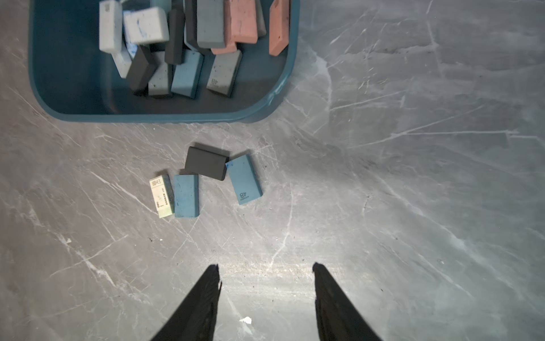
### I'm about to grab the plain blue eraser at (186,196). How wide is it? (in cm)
2.8 cm

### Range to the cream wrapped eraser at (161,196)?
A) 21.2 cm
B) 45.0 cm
A)

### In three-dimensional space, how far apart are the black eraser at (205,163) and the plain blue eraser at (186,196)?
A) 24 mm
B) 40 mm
B)

